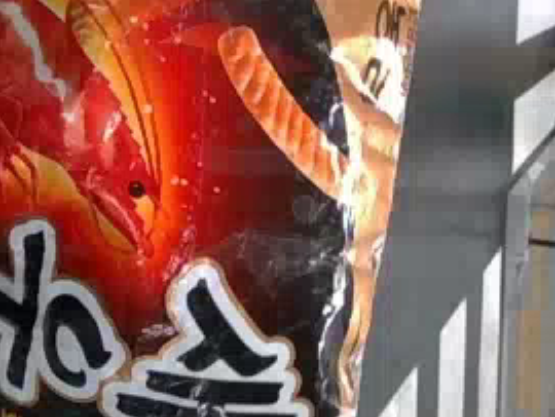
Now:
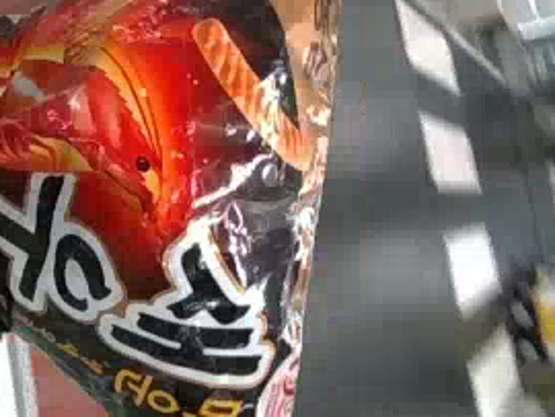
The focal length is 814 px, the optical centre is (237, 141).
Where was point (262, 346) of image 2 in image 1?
moved
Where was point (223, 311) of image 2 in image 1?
moved
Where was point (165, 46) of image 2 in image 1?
moved
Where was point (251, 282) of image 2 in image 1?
moved
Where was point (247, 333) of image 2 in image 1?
moved
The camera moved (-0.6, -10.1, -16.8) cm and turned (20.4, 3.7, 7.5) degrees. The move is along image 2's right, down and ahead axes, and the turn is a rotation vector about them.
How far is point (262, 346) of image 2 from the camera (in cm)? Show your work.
Same point in image 1: it moved, so can't triangulate
Estimated depth ~ 18.1 cm
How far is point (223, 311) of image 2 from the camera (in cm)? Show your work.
Same point in image 1: it moved, so can't triangulate
Estimated depth ~ 17.7 cm
